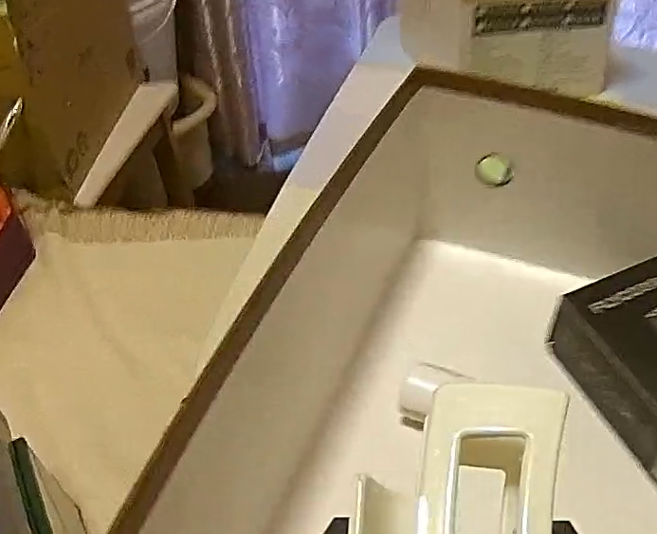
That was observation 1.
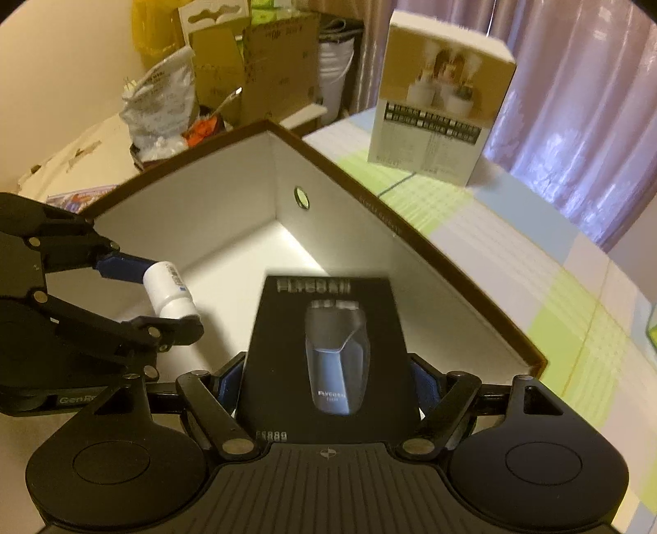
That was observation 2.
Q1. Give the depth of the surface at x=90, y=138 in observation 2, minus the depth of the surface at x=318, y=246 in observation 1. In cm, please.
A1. 60.2 cm

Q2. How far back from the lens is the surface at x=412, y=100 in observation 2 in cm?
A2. 25.9 cm

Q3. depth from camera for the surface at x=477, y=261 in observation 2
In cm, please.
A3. 27.4 cm

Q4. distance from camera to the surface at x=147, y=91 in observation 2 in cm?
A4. 63.2 cm

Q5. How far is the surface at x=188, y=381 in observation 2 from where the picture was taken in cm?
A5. 8.3 cm

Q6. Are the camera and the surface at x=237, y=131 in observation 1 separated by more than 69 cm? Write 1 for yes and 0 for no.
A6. 1

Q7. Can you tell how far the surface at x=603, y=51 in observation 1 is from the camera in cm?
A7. 46.2 cm

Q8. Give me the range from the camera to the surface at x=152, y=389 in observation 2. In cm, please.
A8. 7.7 cm

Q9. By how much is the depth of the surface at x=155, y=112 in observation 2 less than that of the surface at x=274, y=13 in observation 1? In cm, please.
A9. 71.2 cm

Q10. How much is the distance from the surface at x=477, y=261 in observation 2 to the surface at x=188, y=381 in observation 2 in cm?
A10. 27.4 cm

